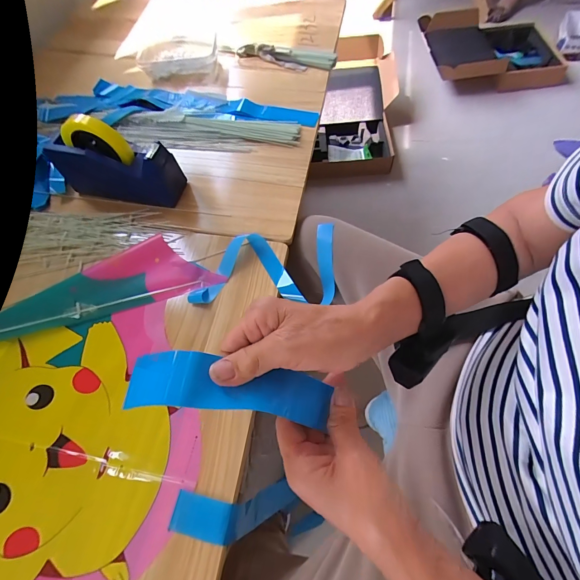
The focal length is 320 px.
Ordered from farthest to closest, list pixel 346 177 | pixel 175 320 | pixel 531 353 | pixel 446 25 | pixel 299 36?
pixel 446 25 > pixel 346 177 > pixel 299 36 > pixel 175 320 > pixel 531 353

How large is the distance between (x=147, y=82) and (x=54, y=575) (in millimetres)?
874

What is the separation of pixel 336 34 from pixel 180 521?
3.477ft

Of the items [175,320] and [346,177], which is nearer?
[175,320]

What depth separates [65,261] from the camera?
0.534 m

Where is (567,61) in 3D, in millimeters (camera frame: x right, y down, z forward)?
(1152, -949, 1341)

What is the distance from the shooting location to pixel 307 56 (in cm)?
71.8

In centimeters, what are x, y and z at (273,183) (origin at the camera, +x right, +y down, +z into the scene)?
(-2.9, -19.2, 58.4)

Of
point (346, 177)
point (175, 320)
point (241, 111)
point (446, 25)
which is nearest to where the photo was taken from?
point (175, 320)

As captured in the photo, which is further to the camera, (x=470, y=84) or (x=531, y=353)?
(x=470, y=84)

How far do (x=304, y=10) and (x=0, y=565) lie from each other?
118.4 cm

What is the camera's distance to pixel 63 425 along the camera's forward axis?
419mm

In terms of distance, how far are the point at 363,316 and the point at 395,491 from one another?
0.121 meters

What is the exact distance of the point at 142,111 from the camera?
2.165 feet

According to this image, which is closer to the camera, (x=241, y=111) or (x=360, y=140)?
(x=241, y=111)

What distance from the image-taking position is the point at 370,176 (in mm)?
1221

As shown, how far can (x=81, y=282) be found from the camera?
49.2 cm

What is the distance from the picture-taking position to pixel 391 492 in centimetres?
22.0

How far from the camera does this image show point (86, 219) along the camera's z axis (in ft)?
1.906

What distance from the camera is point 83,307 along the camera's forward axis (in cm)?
48.6

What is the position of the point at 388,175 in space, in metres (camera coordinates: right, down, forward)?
(0.373, -0.436, 1.230)

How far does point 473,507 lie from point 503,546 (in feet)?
0.175

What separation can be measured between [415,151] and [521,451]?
1228 millimetres
